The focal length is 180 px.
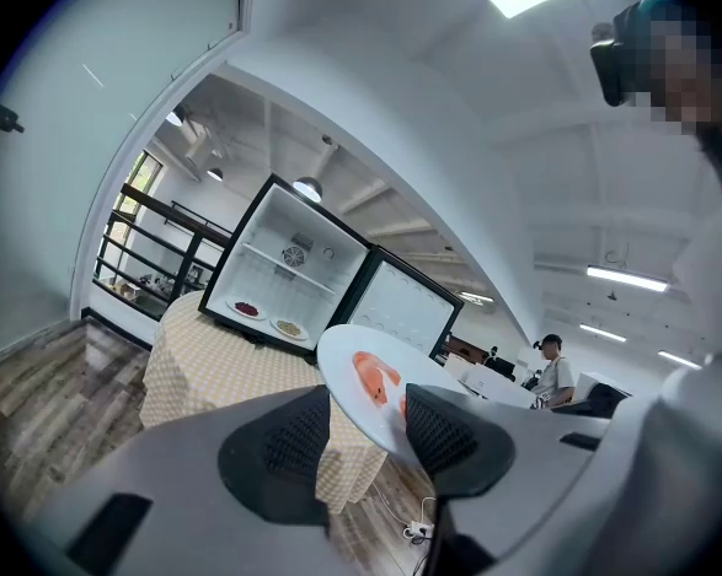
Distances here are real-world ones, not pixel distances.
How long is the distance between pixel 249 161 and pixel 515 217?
19.628 feet

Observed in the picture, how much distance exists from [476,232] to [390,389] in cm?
248.3

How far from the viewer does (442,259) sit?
14.566 ft

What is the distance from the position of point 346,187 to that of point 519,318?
478.4cm

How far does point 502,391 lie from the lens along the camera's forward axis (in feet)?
3.829

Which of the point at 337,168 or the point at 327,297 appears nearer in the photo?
the point at 327,297

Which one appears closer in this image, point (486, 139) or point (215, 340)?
point (215, 340)

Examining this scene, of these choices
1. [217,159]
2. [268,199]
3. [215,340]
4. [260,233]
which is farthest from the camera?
[217,159]

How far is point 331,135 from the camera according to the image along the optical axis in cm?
131.0

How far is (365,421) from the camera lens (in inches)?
3.19

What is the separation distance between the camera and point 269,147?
3.427 metres

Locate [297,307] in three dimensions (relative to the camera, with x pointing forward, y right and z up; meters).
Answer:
(0.781, -0.277, -0.085)

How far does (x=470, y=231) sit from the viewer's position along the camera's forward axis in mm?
1966

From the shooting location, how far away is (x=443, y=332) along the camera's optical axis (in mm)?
667

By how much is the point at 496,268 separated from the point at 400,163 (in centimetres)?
204.4

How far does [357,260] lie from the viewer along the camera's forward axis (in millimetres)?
662

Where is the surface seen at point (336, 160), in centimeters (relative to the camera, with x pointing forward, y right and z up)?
(332.0, -50.2, 258.3)

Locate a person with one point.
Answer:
[550,373]
